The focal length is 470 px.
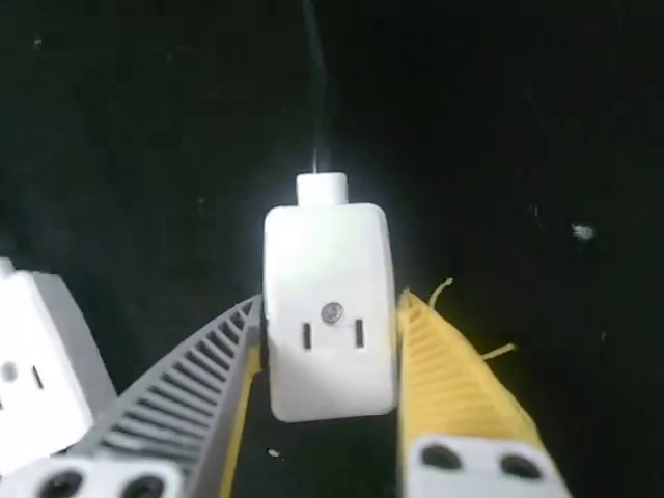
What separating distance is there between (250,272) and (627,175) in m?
0.128

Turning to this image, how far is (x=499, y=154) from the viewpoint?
160mm

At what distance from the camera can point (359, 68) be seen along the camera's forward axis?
0.551 ft

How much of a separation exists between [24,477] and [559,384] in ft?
0.464

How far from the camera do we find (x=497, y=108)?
162 millimetres

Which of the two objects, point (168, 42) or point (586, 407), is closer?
point (586, 407)

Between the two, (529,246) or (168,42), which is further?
(168,42)

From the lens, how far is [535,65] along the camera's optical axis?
6.46 inches

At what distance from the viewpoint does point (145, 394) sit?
90 mm

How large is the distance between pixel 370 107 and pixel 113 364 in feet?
0.402

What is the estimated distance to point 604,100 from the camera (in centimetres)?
16.1

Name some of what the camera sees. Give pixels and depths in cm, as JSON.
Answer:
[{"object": "white outlet socket", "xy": [330, 250], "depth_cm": 11.9}]

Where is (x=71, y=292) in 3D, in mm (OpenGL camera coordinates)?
(-84, -17, -160)

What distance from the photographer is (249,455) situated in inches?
5.85

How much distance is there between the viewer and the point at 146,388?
9.2cm

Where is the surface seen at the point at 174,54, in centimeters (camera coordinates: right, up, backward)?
(-5.3, 6.9, -17.3)

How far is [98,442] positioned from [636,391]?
0.150m
